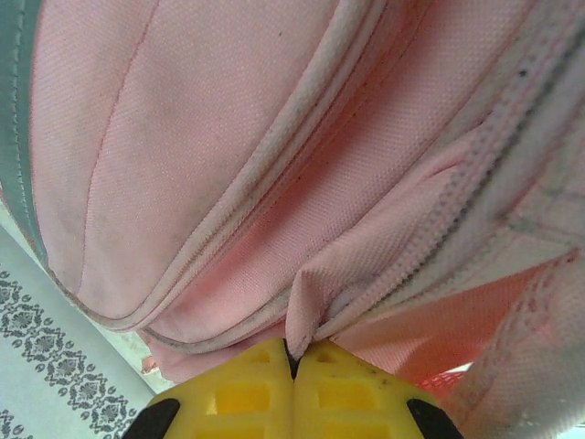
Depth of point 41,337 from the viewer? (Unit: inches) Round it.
Maybe 26 inches.
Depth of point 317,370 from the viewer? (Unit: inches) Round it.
Maybe 3 inches.
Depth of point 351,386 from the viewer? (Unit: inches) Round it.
Maybe 3 inches.
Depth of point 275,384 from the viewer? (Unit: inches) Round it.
Maybe 3 inches.
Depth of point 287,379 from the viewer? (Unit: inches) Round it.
Maybe 3 inches.
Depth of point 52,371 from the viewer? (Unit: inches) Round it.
Maybe 26 inches.
